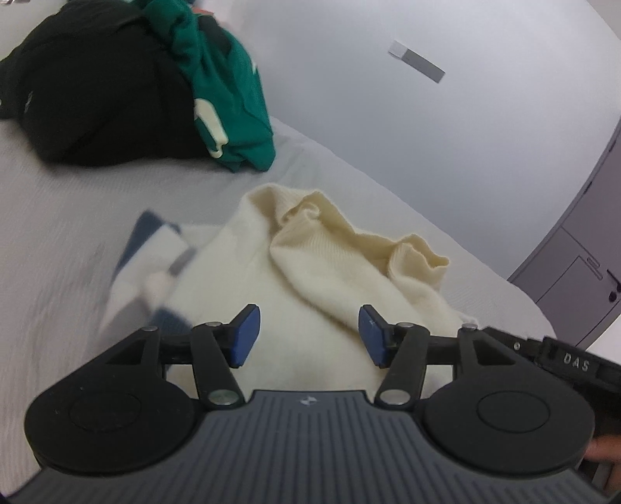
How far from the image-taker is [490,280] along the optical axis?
608 mm

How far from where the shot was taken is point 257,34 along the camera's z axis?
4.302 ft

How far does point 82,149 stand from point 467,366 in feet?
1.365

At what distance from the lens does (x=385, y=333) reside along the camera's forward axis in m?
0.097

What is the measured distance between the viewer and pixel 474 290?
52.6cm

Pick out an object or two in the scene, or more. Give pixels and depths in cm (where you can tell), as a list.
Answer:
- green garment (229, 97): 39.4 cm
- bed (58, 240)
- cream knitted sweater (310, 271)
- black garment (97, 93): 23.7 cm
- grey cabinet (574, 252)

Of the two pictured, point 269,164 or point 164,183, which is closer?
point 164,183

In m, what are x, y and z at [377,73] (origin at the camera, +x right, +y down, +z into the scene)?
(0.317, -0.879, 1.296)

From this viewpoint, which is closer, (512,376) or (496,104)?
(512,376)

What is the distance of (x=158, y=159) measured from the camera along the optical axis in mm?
372

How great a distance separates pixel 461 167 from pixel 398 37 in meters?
0.783

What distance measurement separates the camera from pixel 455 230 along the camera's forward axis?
1.520 meters

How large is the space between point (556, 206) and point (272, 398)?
6.194ft

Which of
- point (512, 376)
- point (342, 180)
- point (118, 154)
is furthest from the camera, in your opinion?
point (342, 180)

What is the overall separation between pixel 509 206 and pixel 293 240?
1.566 m

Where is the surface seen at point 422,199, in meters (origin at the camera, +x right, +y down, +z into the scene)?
(0.585, -0.231, 1.505)

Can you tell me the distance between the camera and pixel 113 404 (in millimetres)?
43

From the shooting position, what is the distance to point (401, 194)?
1.526m
